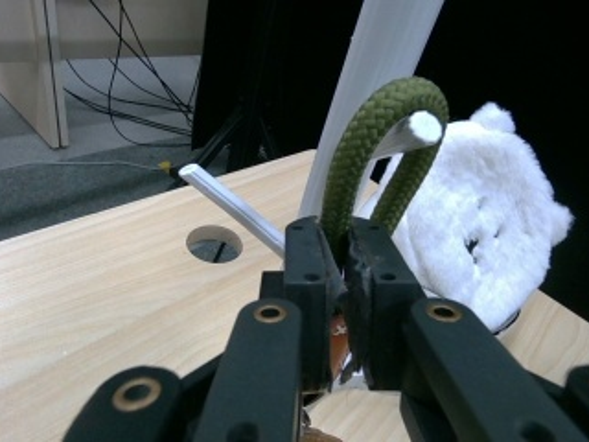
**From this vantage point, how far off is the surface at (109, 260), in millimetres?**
315 mm

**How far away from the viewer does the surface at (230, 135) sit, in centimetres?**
147.0 cm

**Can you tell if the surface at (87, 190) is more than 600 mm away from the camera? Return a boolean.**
true

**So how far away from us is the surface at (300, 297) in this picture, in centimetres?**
7.8 cm

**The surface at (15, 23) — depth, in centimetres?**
126.2 cm

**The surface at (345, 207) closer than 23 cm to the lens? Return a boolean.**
true

